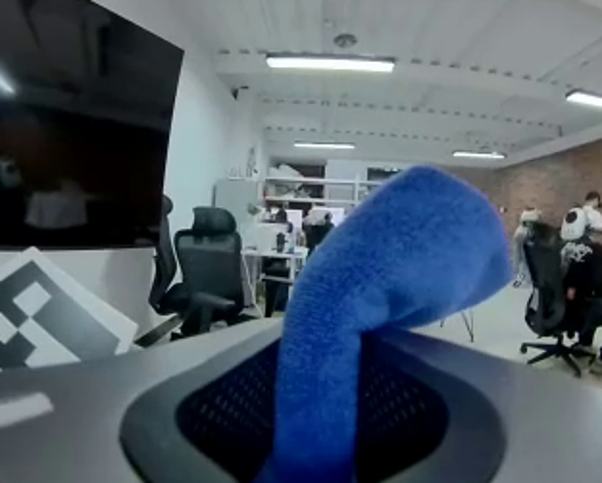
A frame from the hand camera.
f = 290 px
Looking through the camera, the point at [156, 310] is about 1.94 m away.
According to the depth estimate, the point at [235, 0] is 1.90 m from the camera.
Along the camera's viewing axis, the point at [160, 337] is 2.34 m out.
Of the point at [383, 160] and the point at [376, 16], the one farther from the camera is the point at [383, 160].
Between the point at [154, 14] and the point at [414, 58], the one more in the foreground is the point at [154, 14].
